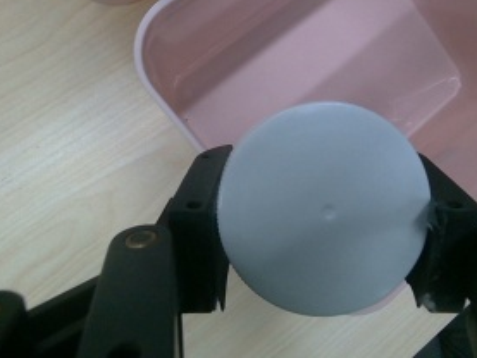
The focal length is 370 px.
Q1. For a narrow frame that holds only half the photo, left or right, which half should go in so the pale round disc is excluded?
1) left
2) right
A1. 1

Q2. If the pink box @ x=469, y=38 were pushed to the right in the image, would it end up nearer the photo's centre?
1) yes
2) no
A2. 2

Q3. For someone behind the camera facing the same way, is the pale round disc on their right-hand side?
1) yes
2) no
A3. 1

